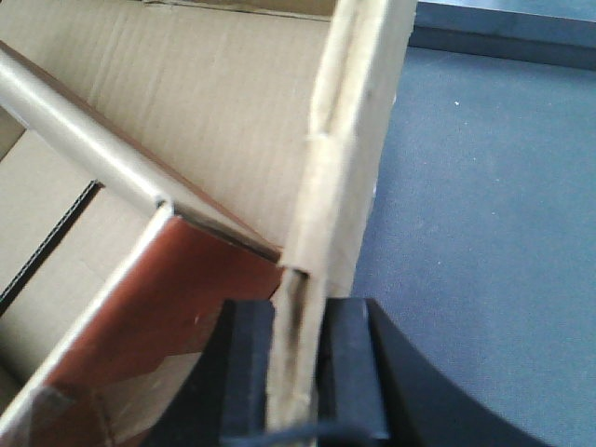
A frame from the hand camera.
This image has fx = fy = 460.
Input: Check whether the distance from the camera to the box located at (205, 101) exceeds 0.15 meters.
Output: Yes.
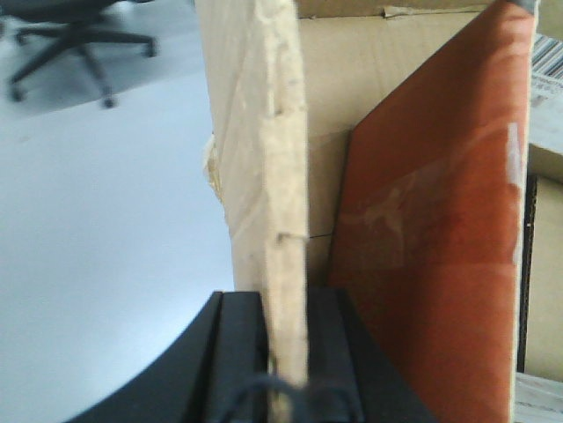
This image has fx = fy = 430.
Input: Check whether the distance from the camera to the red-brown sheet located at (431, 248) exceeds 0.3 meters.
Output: No.
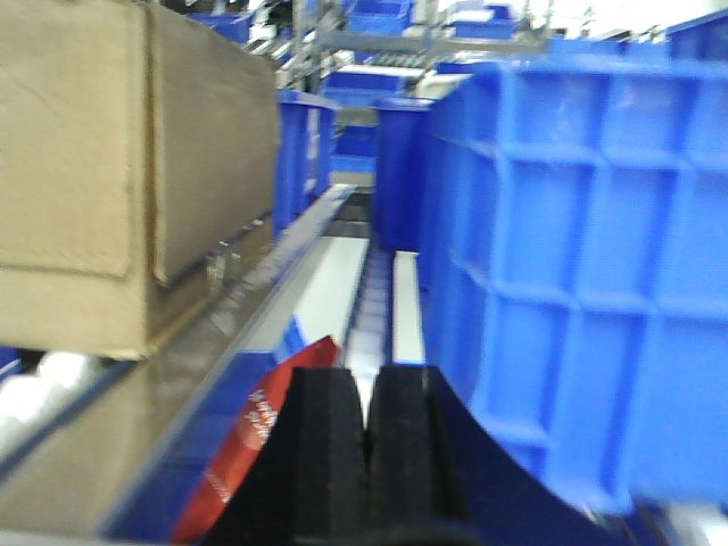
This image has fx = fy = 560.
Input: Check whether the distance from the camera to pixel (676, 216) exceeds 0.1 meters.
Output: Yes.
